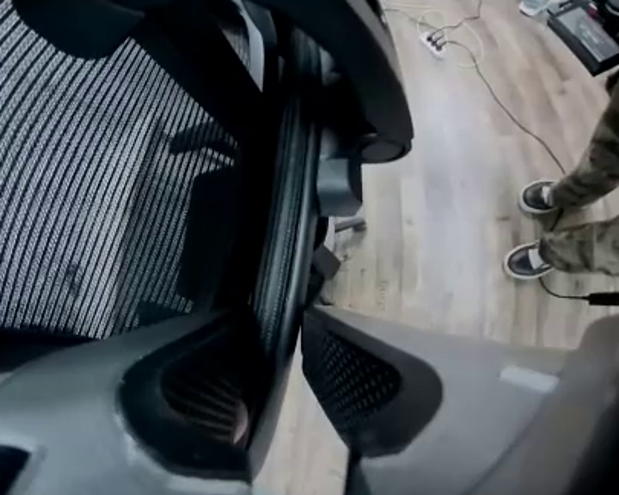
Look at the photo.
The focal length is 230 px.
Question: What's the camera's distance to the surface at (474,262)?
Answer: About 74.9 cm

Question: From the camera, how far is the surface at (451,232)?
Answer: About 79.2 cm

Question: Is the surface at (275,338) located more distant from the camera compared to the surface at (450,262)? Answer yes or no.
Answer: No

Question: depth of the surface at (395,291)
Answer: About 88.2 cm

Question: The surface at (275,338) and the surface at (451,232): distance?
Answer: About 87.7 cm

